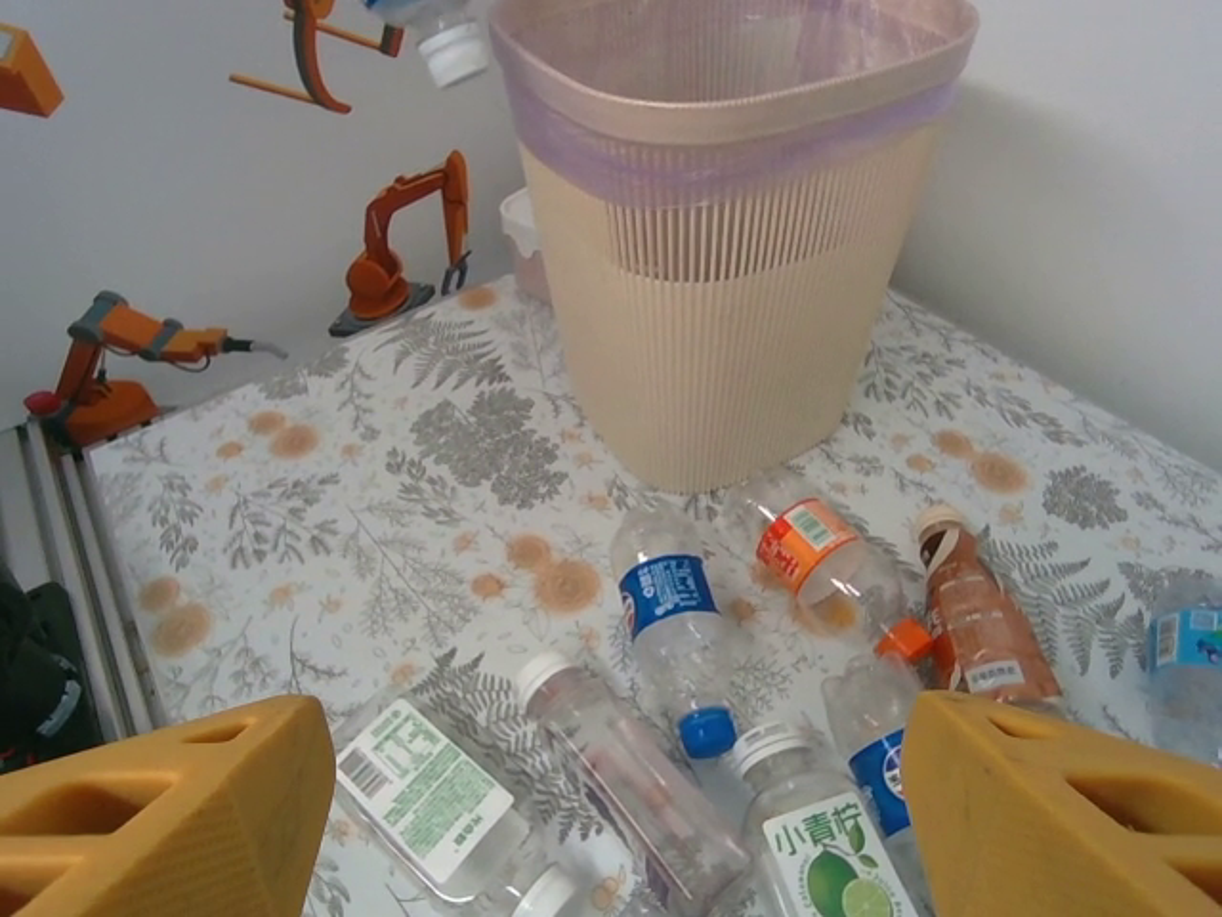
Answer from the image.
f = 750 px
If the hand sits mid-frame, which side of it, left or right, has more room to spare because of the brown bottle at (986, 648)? Left.
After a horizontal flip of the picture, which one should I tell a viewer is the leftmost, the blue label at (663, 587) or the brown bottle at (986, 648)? The brown bottle.
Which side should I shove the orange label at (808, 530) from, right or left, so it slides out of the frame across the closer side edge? Left.
